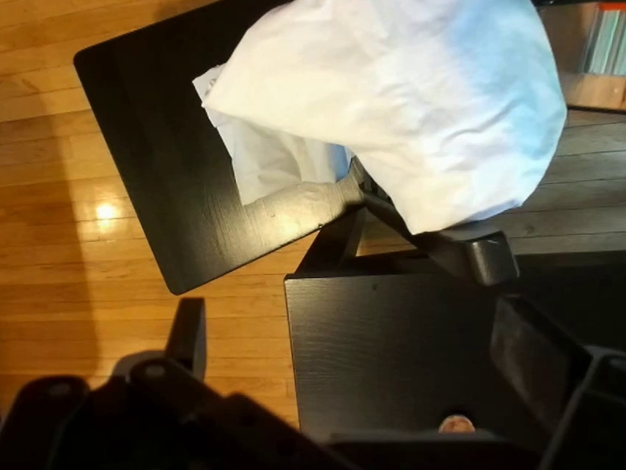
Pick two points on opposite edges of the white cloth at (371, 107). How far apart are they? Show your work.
Actual size ≈ 28.9 cm
Endpoints: (204, 107), (566, 107)
Size in pixels = 566 - 204 = 362 px
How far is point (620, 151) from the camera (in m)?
1.26
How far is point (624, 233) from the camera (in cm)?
130.4
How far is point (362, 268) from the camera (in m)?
0.71
